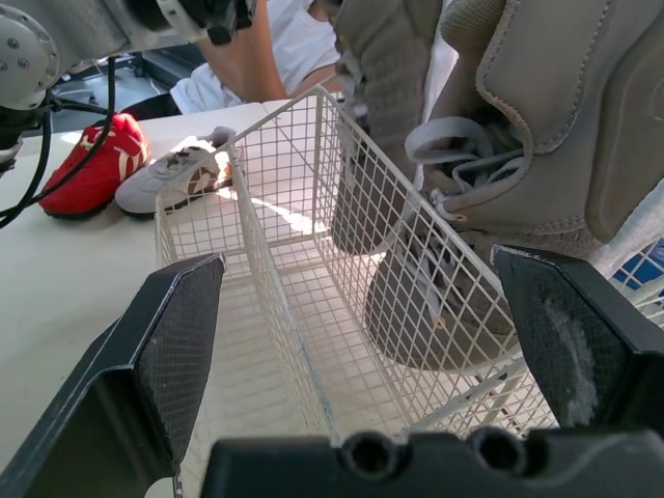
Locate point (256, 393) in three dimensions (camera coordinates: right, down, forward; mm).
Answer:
(-55, 113, 313)

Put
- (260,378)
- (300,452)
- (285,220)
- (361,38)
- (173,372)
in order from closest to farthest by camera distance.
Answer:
(300,452) → (173,372) → (361,38) → (260,378) → (285,220)

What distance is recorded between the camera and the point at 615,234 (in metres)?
0.122

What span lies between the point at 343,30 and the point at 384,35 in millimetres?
24

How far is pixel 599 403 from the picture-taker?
6.4 cm

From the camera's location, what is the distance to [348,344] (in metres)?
0.348

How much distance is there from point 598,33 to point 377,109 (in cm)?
14.9

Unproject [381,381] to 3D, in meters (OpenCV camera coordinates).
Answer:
(0.042, 0.106, 0.320)

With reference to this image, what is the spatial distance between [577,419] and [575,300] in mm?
21

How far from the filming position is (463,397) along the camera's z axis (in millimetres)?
135

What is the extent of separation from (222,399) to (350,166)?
20.0 cm

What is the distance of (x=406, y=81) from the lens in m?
0.215

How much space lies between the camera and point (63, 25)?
223 mm

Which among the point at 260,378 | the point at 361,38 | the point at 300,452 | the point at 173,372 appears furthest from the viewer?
the point at 260,378

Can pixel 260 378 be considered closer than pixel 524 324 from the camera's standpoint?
No

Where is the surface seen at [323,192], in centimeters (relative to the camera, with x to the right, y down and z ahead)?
(-0.5, -5.3, 38.5)

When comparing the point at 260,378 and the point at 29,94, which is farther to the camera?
the point at 260,378

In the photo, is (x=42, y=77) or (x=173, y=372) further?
(x=42, y=77)

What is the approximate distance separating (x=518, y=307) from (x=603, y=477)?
51mm

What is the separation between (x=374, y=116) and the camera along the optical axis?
0.245m

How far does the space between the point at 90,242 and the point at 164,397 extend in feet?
1.429

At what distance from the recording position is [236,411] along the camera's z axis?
301mm

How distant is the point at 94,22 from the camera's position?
0.746 ft
